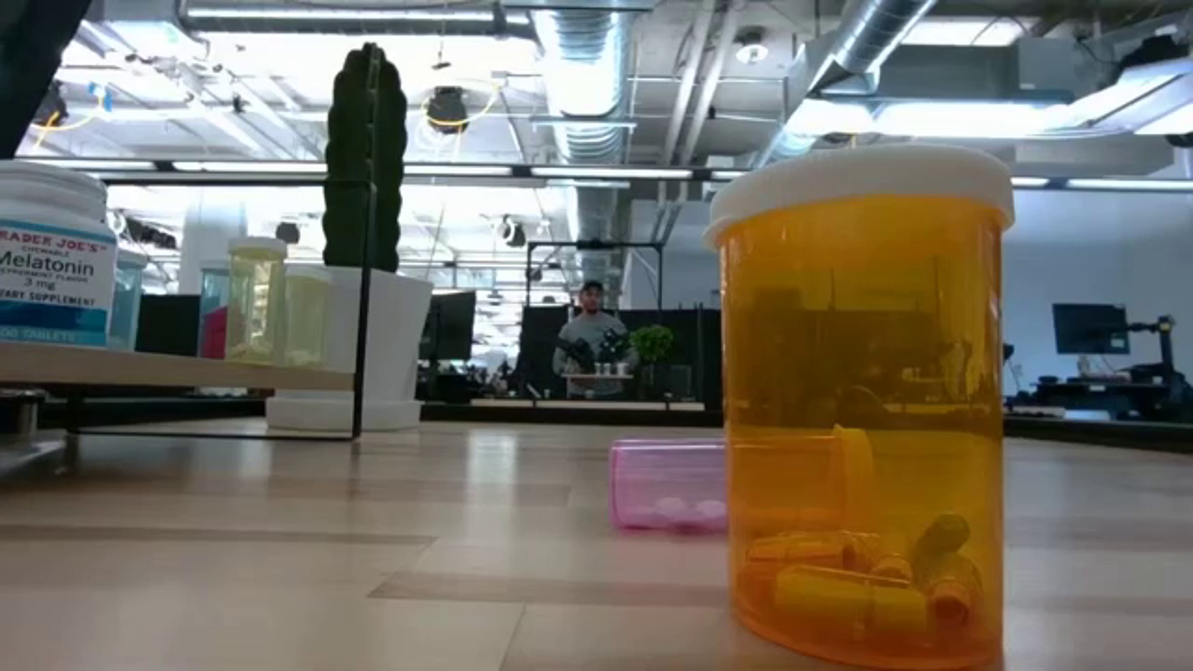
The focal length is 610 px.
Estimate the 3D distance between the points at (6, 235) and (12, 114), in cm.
7.9
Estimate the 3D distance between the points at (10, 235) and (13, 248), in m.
0.009
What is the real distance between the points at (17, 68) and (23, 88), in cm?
1.4
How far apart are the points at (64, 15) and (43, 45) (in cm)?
2.5
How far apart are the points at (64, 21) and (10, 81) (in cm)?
5.6
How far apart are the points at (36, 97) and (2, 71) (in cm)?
2.9
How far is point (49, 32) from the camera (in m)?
0.400
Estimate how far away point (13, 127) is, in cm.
39.9
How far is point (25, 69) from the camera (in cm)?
39.3
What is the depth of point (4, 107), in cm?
38.9
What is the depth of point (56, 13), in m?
0.401
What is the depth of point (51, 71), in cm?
41.1
